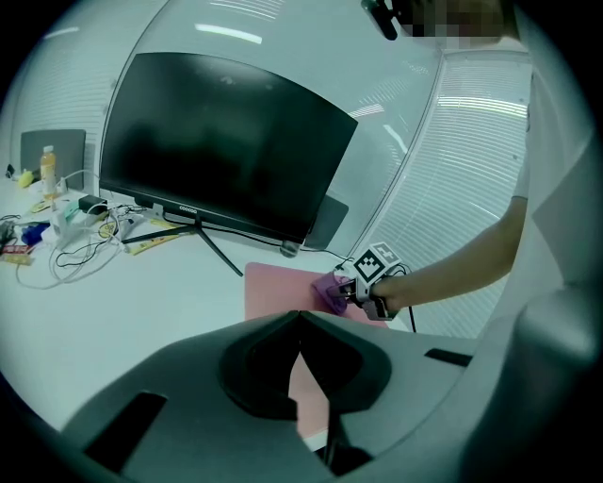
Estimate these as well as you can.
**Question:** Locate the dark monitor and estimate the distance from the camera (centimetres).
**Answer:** x=221, y=146, 24.5 centimeters

